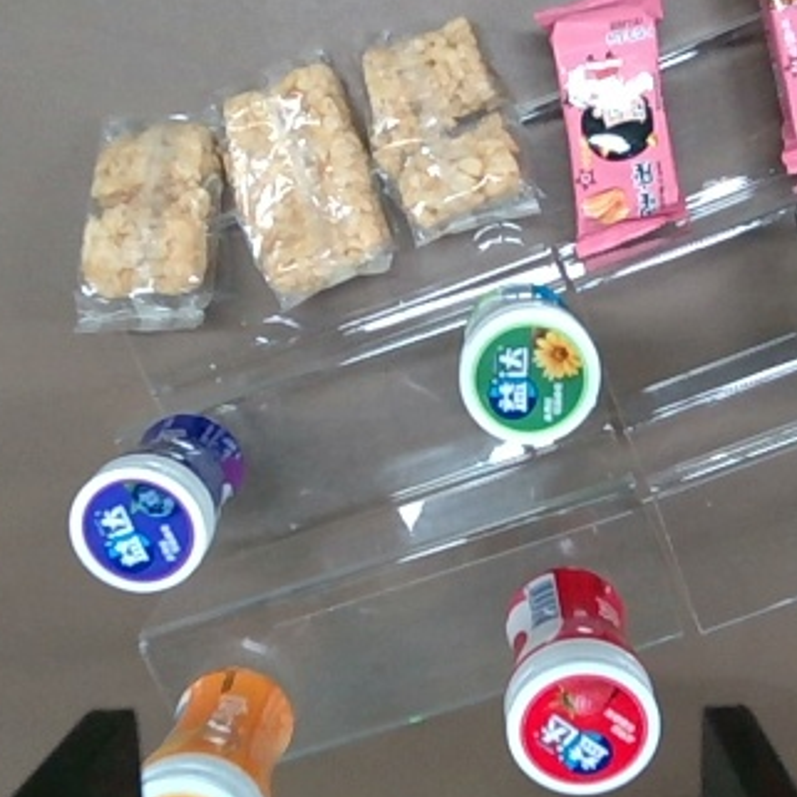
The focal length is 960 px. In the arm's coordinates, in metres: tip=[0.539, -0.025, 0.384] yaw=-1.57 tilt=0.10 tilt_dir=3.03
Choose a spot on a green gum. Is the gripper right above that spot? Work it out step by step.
Green gum: pixel (530, 366)
Where the gripper would land: (473, 394)
Offset right in the picture: about 0.021 m
Offset up in the picture: about 0.011 m
Picture right, in the arm's axes = (cos(yaw), sin(yaw)) = (cos(-1.57), sin(-1.57)) = (0.001, -1.000)
Picture up, in the arm's axes = (-sin(yaw), cos(yaw)) = (1.000, 0.001)
Move = offset right * picture right + offset up * picture up = 0.021 * (0.001, -1.000) + 0.011 * (1.000, 0.001) = (0.011, -0.021) m
Goal = tip + move = (0.539, -0.025) + (0.011, -0.021) = (0.550, -0.046) m
Length of the move = sqrt(0.011^2 + (-0.021)^2) = 0.024 m
Lined up (within 0.02 m)? 0.024 >= 0.02, so no
